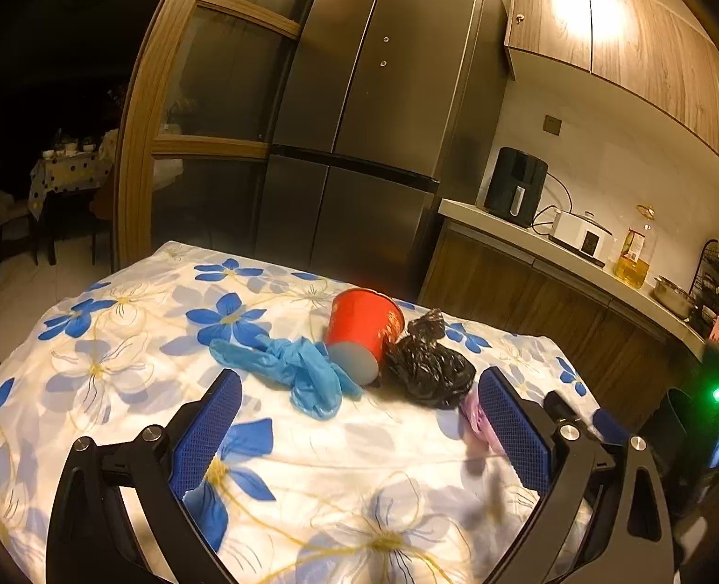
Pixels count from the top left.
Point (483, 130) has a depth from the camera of 95 cm.
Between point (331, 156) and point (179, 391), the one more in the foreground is point (179, 391).
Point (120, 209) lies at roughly 68 cm from the camera.
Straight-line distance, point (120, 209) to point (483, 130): 137 cm.
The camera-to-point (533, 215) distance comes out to 99 cm.
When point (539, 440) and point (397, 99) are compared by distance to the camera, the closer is point (539, 440).
